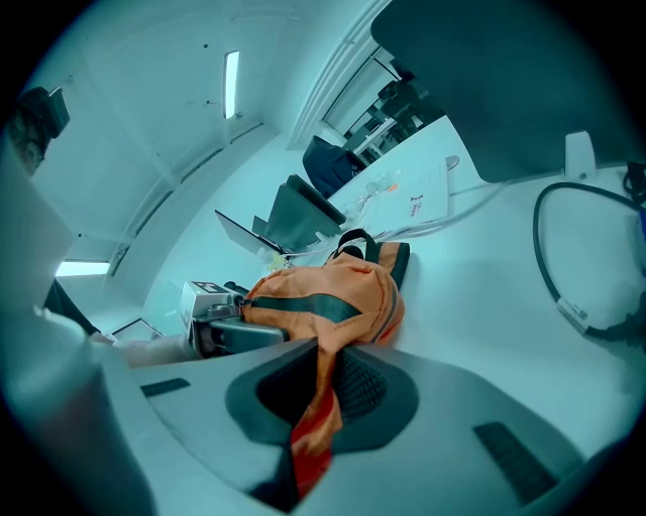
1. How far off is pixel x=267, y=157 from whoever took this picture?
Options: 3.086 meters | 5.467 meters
3.086 meters
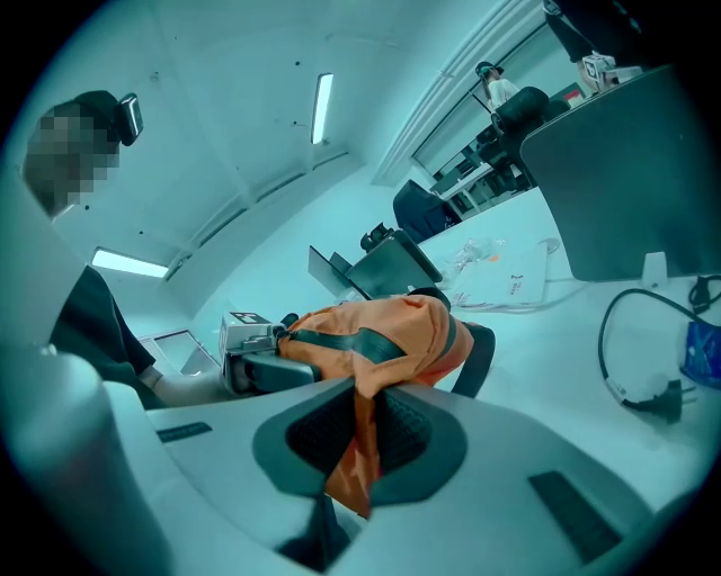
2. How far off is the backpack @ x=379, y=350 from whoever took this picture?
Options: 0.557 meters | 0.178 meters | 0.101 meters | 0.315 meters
0.101 meters
